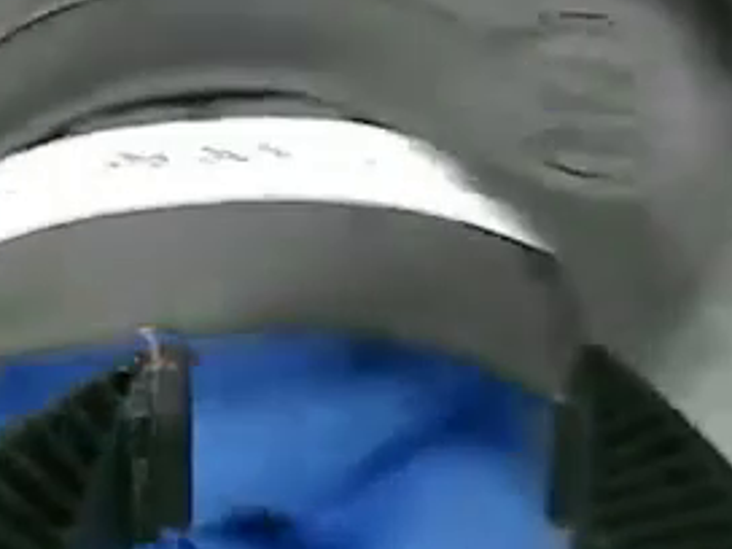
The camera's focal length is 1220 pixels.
How far into the scene is the surface at (550, 63), counting from the camera? Roughly is fine. Answer in a sentence. The camera sees the surface at (550, 63) at a depth of 6 in.
Looking at this photo, would you say the surface at (106, 429) is nearer to the camera than the surface at (512, 39)? Yes
what's the real distance the surface at (367, 76) to the surface at (367, 477)
Roughly is fine. Answer in a sentence. Taking depth into account, the surface at (367, 76) and the surface at (367, 477) are 2 in apart.
Is the distance from the camera to the surface at (367, 76) greater than the distance to the surface at (367, 477)? No
So how far is the surface at (550, 63) from the surface at (106, 429)? Roughly is fine. Answer in a sentence. From the surface at (550, 63) to the surface at (106, 429) it is 3 in.
The surface at (558, 125) from the surface at (127, 60), distance? Roughly is fine. Answer in a sentence. The Euclidean distance from the surface at (558, 125) to the surface at (127, 60) measures 2 in.
What's the distance from my viewpoint to the surface at (127, 60)? Roughly is fine. Answer in a sentence. The image puts the surface at (127, 60) at a depth of 6 in.
Checking: how far is the surface at (558, 125) from my camera right now? Roughly is fine. Answer in a sentence. From the lens, the surface at (558, 125) is about 6 in away.
